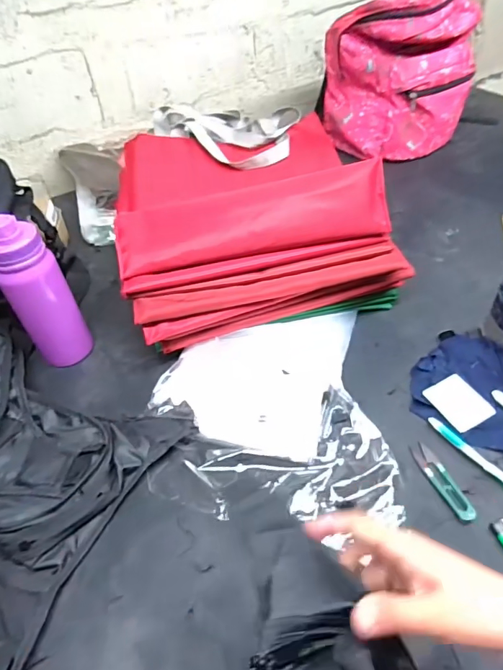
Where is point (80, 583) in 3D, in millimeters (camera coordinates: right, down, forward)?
(-177, 257, 465)

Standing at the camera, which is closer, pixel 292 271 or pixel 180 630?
pixel 180 630

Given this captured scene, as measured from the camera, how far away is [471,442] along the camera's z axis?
535mm

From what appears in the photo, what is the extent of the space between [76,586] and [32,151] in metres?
0.945

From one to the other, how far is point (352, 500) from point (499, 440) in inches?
7.76

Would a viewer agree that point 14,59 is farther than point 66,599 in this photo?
Yes

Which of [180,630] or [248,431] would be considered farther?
[248,431]

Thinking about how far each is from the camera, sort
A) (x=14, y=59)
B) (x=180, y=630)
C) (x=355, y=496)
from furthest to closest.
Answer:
1. (x=14, y=59)
2. (x=355, y=496)
3. (x=180, y=630)

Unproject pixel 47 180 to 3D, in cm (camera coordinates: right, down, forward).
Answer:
(-49.2, -37.3, 108.5)

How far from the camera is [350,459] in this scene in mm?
529

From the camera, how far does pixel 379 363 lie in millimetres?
644

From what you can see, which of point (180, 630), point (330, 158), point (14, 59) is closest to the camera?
point (180, 630)

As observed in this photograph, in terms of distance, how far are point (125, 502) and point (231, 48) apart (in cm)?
108.1

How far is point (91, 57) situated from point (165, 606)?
3.493ft

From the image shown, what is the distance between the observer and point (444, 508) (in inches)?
19.08

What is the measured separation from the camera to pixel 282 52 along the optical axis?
45.68 inches

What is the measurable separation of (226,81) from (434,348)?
89.8 centimetres

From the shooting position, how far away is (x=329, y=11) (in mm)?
1161

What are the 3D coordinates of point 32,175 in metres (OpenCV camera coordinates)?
(-0.519, -0.377, 1.062)

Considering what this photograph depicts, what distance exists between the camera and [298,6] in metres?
1.115

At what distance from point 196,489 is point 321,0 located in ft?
3.994

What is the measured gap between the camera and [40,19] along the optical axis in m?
0.910

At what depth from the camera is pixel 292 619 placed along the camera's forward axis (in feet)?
0.861
